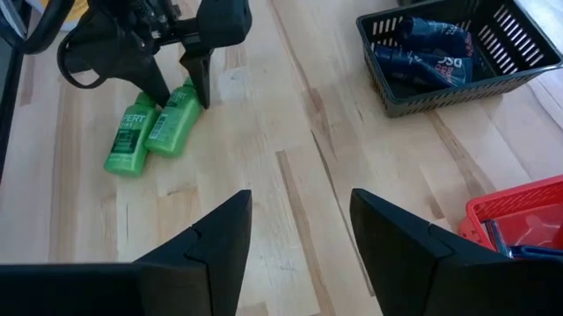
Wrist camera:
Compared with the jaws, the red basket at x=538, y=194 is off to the right.
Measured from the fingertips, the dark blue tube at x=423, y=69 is 24.9 cm away.
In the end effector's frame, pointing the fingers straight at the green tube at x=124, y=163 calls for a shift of 17.0 cm to the left and 5.3 cm down.
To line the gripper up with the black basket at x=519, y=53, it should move 22.4 cm to the right and 5.3 cm up.
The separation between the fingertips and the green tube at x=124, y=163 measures 24.9 cm.
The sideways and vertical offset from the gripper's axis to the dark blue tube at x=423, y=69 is 13.4 cm to the right and 3.7 cm up.
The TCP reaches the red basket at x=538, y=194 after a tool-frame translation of 18.9 cm to the right, 4.9 cm down and 10.1 cm forward.
